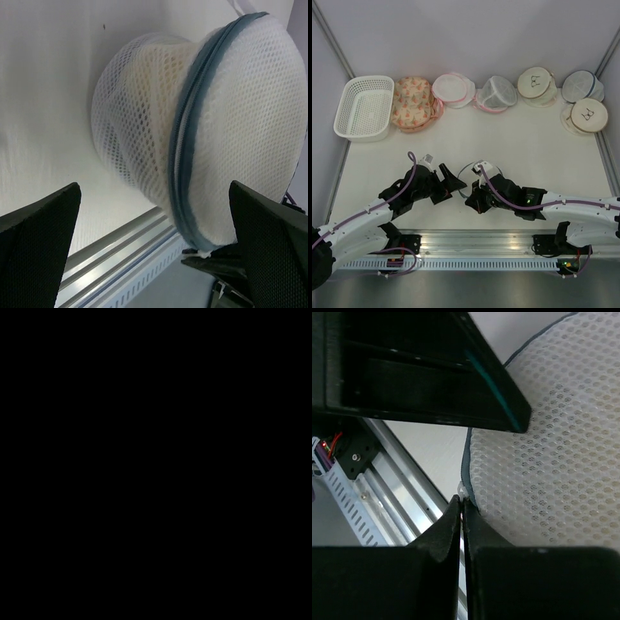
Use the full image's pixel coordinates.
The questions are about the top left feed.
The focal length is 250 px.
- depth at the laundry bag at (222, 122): 14.9 cm
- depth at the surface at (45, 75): 17.1 cm
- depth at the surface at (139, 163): 16.9 cm
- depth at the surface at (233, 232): 18.1 cm
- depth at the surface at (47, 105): 17.8 cm
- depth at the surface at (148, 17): 23.0 cm
